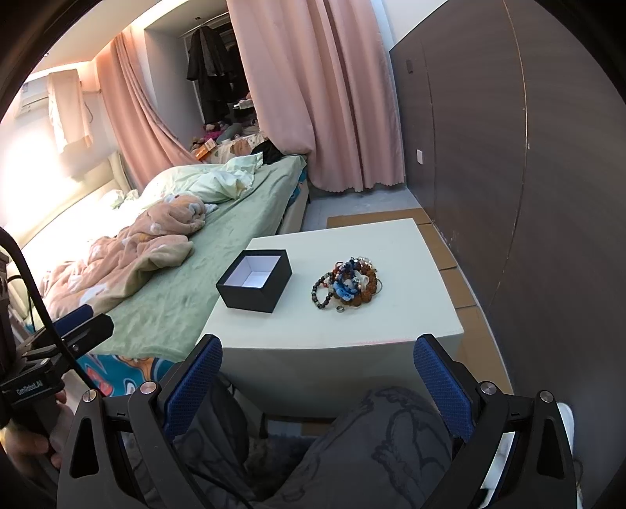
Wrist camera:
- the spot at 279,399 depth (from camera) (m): 0.49
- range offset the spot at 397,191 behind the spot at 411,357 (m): 1.53
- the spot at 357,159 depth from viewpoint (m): 1.69
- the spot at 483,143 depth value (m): 0.60
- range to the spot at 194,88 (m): 2.02
